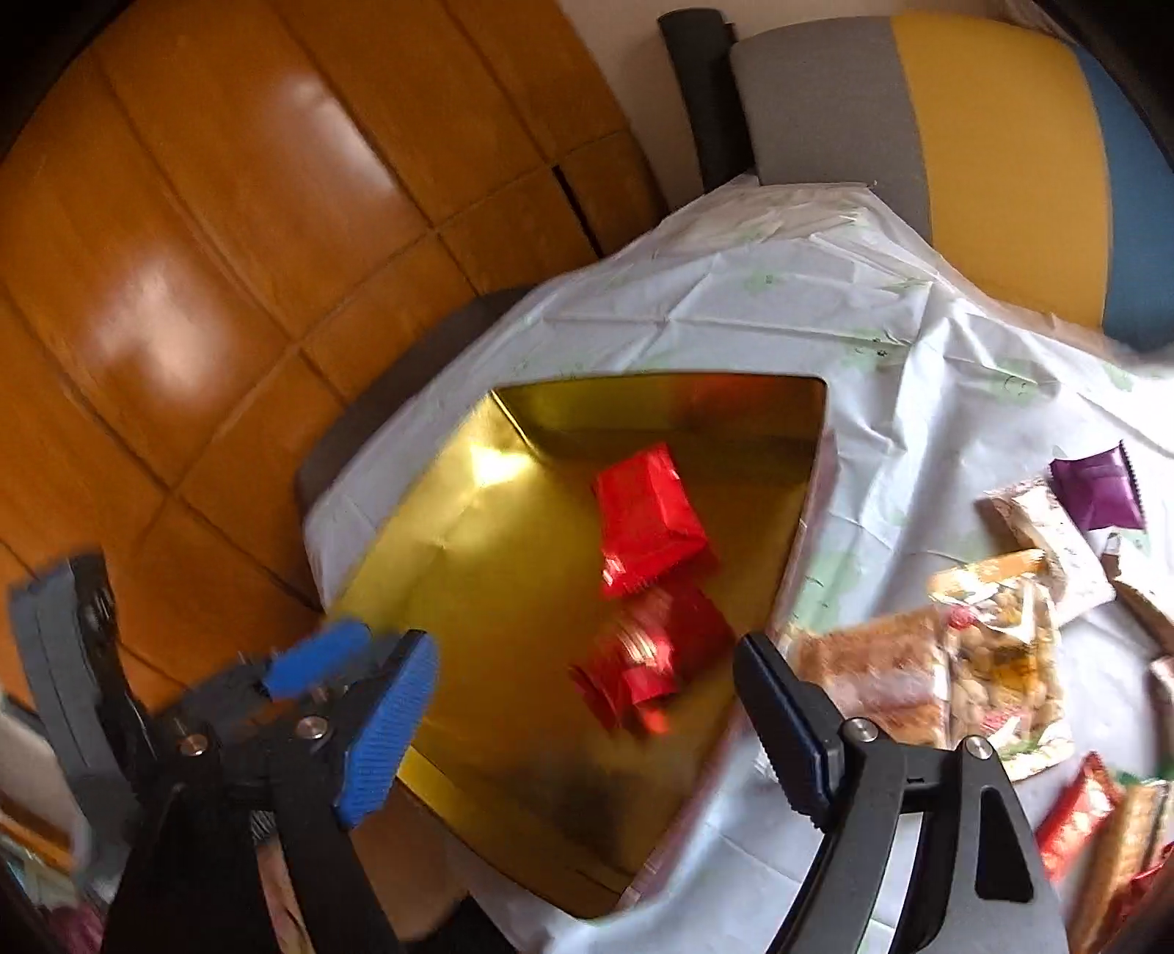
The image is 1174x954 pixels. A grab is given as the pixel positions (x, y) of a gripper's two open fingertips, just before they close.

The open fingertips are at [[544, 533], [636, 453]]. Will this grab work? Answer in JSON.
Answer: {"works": false, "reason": "slips"}

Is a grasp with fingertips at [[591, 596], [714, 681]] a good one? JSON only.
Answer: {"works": true}

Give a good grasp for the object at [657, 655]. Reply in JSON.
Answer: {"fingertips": [[594, 575], [732, 555]]}

